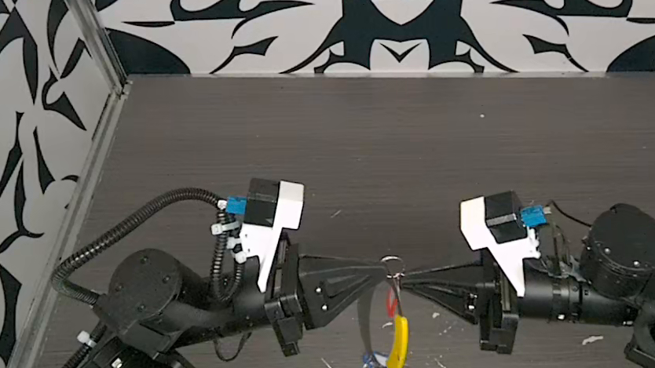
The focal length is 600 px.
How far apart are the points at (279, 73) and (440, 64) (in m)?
0.34
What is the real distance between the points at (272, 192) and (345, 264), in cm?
9.7
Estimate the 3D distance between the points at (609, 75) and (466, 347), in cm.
68.4
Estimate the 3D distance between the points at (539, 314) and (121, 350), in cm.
36.2
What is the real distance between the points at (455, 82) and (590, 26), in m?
0.29
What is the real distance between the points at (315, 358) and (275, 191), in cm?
47.3
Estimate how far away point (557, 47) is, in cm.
122.7
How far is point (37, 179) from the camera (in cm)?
99.8
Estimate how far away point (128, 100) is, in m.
1.22
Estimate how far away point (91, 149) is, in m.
1.18
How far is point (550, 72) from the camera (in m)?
1.26
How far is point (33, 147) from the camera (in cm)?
99.0
